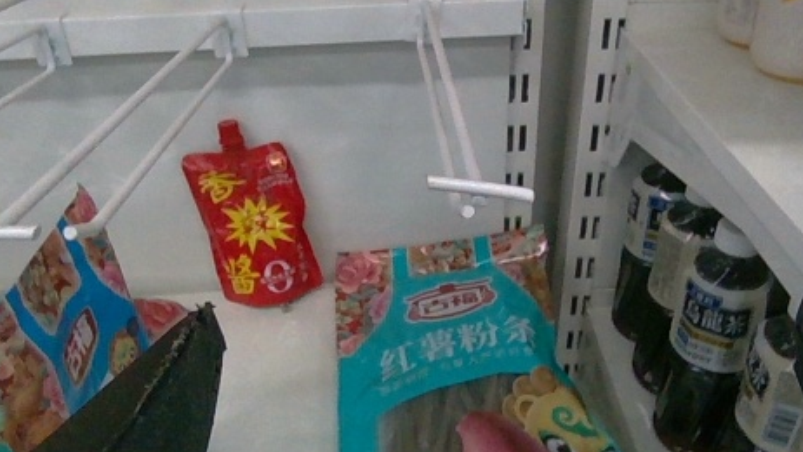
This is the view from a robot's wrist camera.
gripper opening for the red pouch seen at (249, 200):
9 centimeters
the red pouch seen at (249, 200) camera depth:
61 centimeters
